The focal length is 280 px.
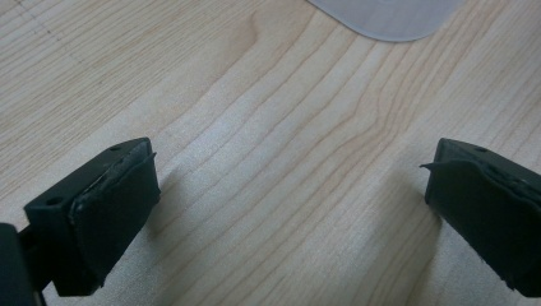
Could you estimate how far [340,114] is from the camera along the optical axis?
0.108 m

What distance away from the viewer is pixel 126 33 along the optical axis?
0.407 ft

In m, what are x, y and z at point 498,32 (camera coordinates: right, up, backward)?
(0.103, 0.055, -0.125)

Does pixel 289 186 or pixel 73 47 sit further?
pixel 73 47

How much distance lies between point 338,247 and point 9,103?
13.8 cm

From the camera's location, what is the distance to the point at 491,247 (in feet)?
0.217

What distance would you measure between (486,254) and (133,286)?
99mm

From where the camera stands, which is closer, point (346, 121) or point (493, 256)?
point (493, 256)

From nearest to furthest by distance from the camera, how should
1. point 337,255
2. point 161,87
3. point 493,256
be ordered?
1. point 493,256
2. point 337,255
3. point 161,87

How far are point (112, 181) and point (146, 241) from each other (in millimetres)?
34

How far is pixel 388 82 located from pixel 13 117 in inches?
5.92

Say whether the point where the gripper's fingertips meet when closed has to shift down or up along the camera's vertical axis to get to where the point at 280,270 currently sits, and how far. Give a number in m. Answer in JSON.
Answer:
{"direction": "down", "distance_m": 0.035}

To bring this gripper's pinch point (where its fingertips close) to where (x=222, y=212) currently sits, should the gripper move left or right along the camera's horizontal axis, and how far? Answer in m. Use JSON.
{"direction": "left", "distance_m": 0.026}

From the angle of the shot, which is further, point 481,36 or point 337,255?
point 481,36

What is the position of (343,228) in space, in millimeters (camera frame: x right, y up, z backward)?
(24, -25, -92)

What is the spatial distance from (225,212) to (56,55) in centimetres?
10.3

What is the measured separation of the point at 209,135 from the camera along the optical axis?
105 mm

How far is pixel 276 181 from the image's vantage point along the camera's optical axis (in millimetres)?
98

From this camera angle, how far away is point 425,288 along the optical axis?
0.085 meters

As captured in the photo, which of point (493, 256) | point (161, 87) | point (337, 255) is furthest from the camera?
point (161, 87)

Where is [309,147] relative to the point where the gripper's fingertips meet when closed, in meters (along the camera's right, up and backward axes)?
(0.005, 0.004, 0.008)

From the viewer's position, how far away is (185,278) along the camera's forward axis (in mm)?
86

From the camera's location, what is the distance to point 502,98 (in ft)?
0.365

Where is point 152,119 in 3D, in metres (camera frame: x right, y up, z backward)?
(-0.046, 0.013, -0.108)

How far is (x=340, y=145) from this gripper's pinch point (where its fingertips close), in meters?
0.019

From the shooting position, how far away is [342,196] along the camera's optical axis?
96 millimetres
